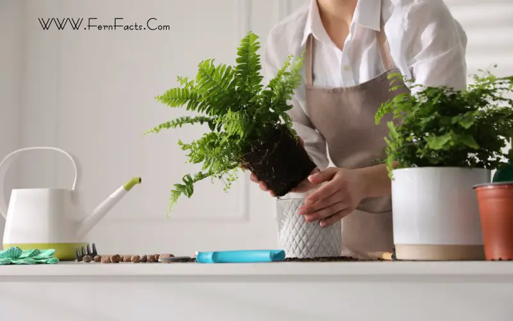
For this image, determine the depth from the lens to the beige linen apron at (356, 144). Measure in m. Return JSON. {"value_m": 1.81}
